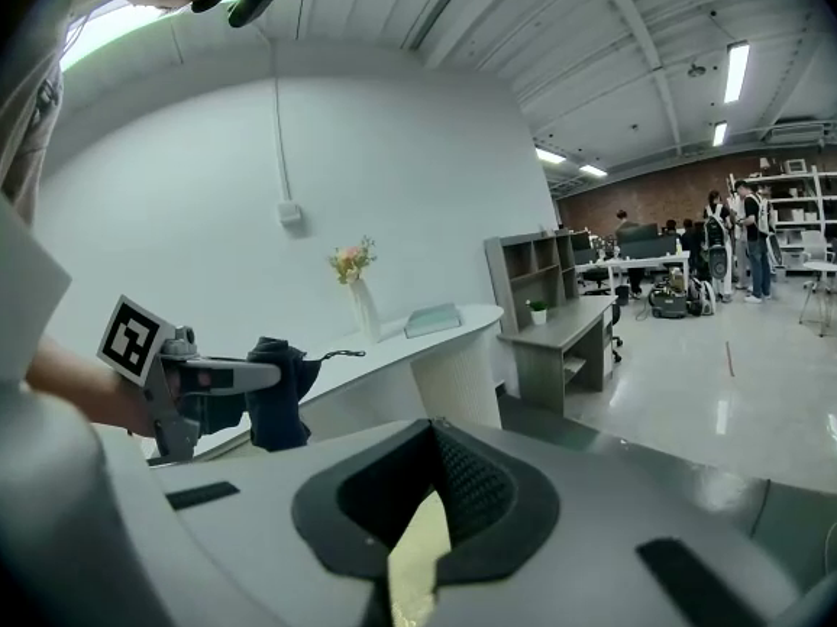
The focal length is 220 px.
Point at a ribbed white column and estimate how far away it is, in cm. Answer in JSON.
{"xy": [452, 378], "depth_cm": 66.6}
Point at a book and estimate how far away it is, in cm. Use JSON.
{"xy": [443, 316], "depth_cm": 67.3}
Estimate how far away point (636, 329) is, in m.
2.14
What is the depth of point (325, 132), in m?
0.82
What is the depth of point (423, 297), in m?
1.11
